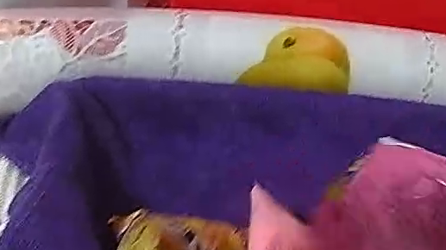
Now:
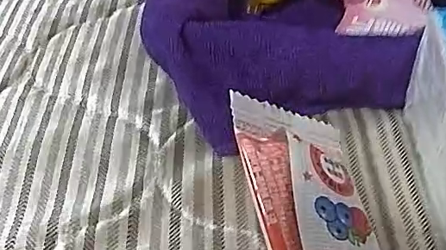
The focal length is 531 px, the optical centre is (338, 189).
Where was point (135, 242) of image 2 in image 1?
out of view
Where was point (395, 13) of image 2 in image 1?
out of view
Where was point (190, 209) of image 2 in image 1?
out of view
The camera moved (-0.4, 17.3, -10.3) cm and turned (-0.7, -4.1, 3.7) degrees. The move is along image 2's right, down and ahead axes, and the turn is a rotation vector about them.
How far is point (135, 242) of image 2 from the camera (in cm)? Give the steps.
Match in image 1: out of view, so can't triangulate
Estimated depth ≈ 17.9 cm
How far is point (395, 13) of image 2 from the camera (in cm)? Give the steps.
Match in image 1: out of view, so can't triangulate
Estimated depth ≈ 23.5 cm
